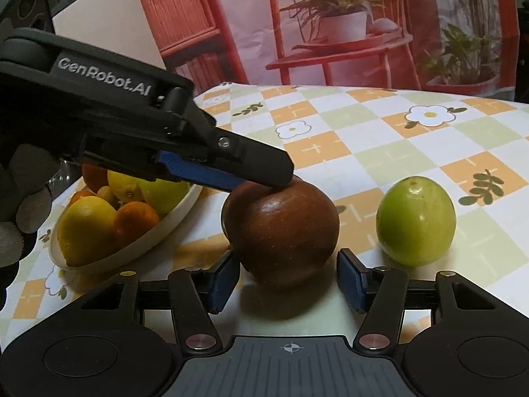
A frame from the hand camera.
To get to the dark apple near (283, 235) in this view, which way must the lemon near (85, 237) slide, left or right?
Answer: Right
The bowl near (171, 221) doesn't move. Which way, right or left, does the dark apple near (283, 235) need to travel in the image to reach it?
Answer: Left
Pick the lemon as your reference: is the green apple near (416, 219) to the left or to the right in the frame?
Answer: Right
